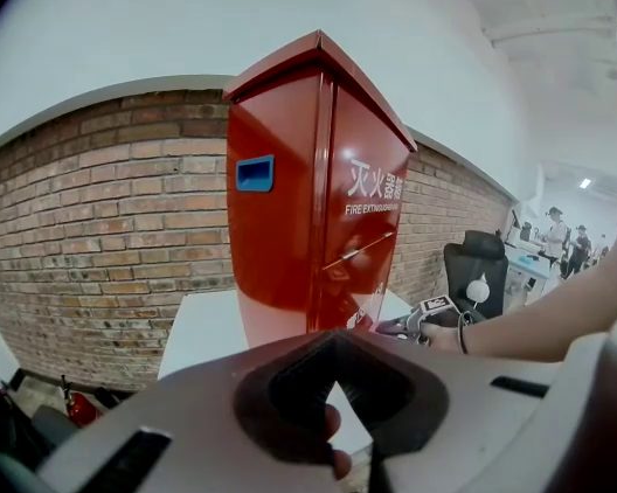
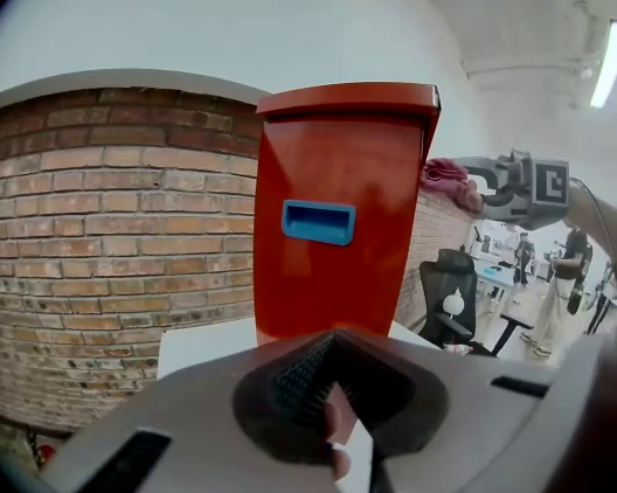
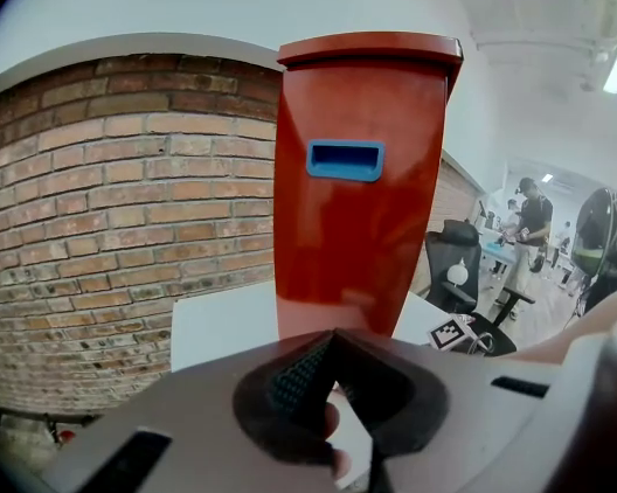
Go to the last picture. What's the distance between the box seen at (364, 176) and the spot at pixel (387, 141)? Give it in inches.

1.5 in

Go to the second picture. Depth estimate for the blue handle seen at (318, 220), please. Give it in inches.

6.8 in

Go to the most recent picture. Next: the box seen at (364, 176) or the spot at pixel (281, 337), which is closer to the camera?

the box seen at (364, 176)

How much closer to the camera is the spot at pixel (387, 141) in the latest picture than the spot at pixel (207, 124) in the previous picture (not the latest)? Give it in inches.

10.9 in

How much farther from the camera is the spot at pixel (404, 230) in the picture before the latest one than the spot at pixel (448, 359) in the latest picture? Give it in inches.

3.0 in

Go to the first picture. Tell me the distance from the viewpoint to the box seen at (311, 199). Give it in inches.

5.9 in

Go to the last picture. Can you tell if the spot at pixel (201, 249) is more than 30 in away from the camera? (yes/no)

no

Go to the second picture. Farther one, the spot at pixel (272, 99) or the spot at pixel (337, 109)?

the spot at pixel (272, 99)

